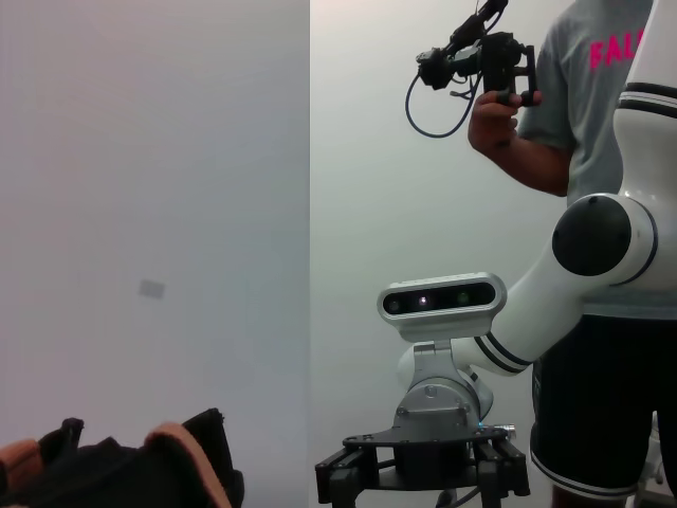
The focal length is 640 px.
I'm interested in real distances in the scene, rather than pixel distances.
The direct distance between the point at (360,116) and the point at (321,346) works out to 2.4 ft.
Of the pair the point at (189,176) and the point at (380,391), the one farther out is the point at (380,391).
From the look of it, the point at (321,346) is 6.5 ft from the camera.
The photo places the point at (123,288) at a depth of 2.7 ft.
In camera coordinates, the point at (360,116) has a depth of 6.6 ft.
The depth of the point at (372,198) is 6.6 ft.
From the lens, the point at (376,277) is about 6.5 ft away.
